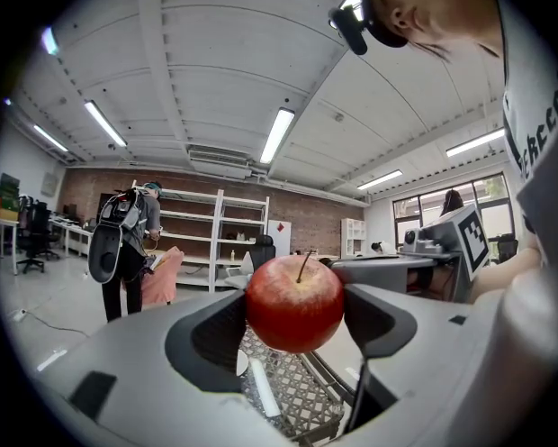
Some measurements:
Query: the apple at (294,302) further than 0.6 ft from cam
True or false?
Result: false
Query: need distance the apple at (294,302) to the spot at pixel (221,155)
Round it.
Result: 9 ft
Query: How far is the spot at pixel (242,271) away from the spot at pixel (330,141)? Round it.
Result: 9 ft
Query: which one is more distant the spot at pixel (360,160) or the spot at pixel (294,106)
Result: the spot at pixel (360,160)
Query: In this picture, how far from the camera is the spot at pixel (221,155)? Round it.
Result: 8 ft
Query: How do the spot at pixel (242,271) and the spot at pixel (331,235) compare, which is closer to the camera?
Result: the spot at pixel (242,271)
